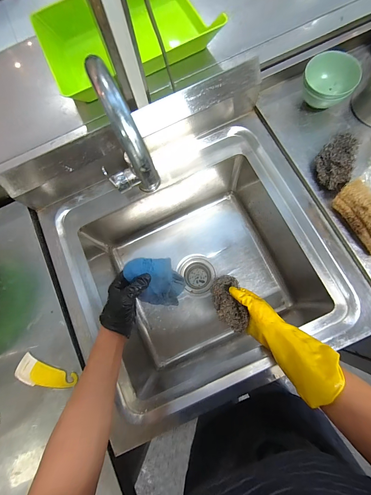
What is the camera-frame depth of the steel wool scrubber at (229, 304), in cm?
51.6
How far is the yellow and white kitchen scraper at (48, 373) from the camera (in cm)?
47.3
